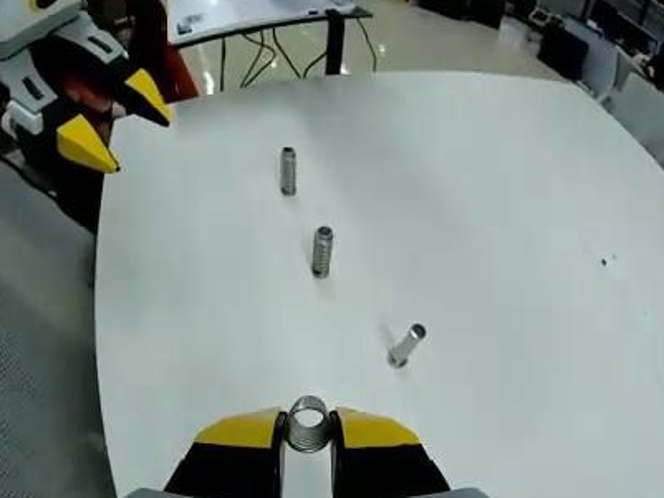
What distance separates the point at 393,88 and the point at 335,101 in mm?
124

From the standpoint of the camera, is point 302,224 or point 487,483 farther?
point 302,224

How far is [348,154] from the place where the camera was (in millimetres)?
433

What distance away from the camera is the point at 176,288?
297mm

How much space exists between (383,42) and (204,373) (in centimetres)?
328.6

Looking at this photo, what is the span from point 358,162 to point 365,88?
212mm

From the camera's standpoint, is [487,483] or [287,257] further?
[287,257]

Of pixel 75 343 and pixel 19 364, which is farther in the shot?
pixel 75 343

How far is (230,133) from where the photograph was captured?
447 millimetres

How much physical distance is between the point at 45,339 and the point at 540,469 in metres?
0.452

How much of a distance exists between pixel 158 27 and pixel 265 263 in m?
1.002

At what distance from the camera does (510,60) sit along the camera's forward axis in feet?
10.085

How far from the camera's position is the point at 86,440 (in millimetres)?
219

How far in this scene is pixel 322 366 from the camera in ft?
0.879

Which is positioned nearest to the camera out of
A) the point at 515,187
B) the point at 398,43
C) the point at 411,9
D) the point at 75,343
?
the point at 75,343

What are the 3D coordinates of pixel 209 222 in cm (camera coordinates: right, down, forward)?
(-12.6, -2.8, 34.8)

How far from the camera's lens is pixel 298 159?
0.418 meters

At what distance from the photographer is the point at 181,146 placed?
0.425 metres

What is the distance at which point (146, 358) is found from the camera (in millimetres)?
254

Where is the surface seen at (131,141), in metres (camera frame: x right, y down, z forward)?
(-0.285, -0.159, 0.431)

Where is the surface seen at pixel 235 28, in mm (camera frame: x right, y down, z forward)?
(-119, -292, 384)

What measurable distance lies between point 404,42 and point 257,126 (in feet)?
10.221

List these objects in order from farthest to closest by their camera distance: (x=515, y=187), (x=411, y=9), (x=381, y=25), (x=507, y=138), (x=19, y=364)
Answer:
1. (x=411, y=9)
2. (x=381, y=25)
3. (x=507, y=138)
4. (x=515, y=187)
5. (x=19, y=364)
